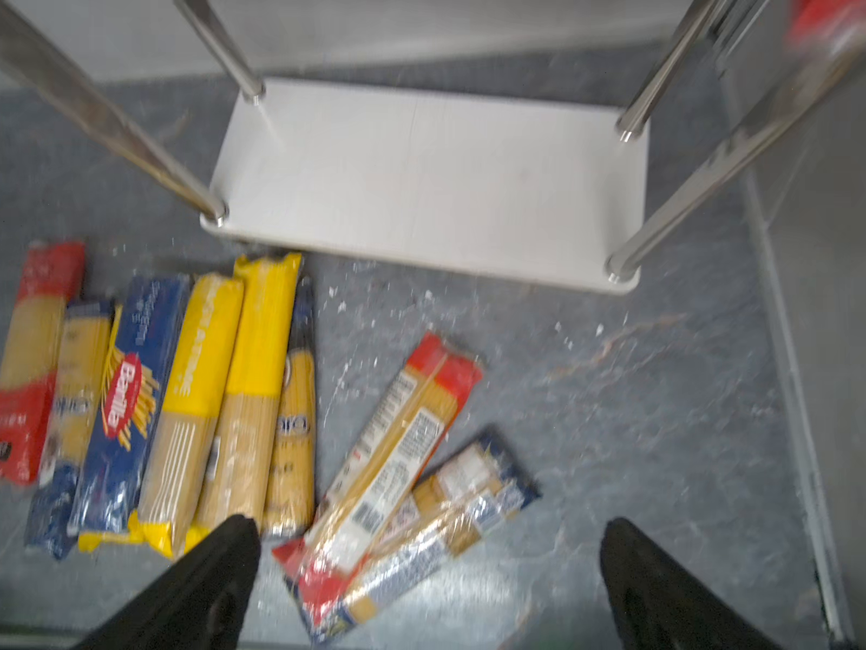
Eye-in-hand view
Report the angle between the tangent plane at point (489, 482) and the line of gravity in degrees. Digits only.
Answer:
86
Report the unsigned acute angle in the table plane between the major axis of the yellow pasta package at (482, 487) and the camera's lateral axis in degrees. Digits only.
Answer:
35
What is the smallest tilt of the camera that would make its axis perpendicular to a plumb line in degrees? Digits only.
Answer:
76
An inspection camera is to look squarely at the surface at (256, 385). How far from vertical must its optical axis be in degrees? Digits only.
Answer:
15
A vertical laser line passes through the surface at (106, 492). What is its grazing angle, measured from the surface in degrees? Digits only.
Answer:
80
